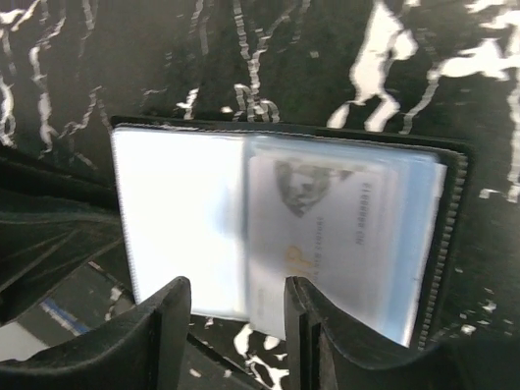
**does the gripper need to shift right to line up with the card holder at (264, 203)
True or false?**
True

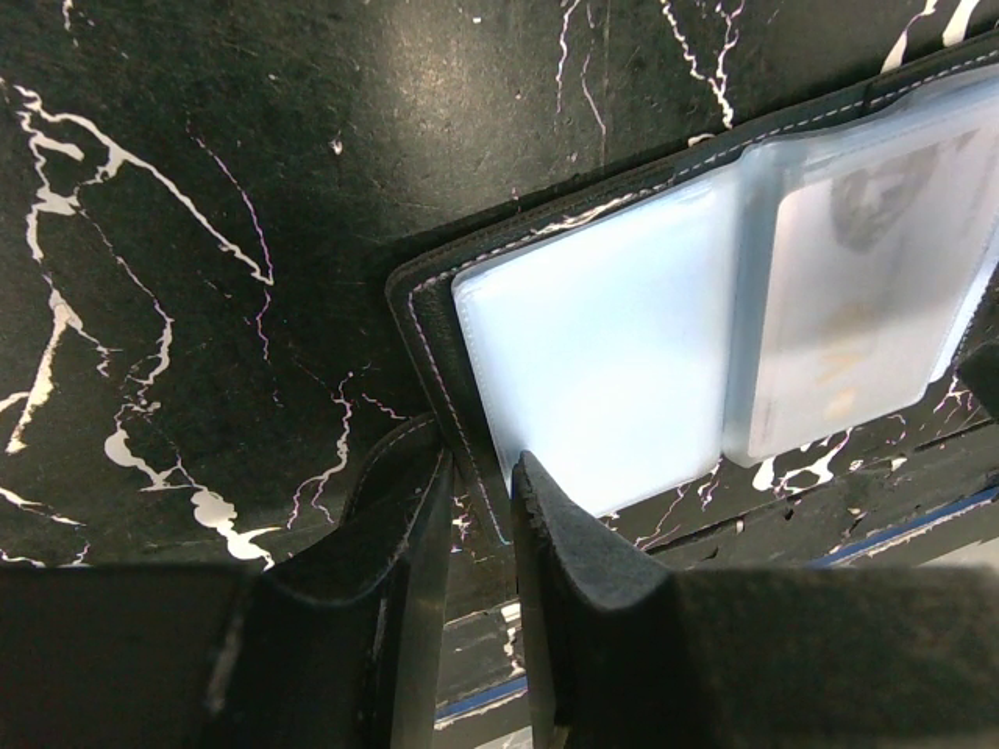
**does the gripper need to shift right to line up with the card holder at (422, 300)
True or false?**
False

